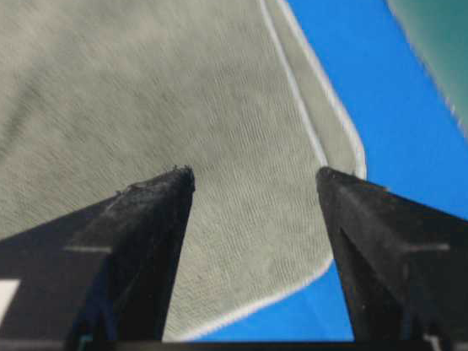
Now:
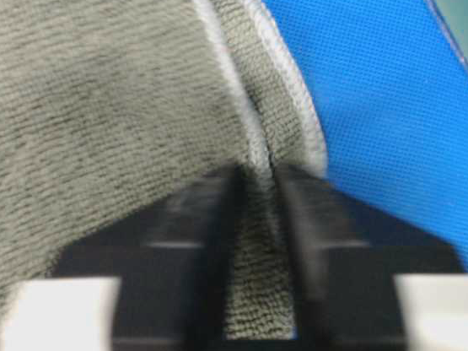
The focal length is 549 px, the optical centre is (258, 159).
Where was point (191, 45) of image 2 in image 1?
[312, 80]
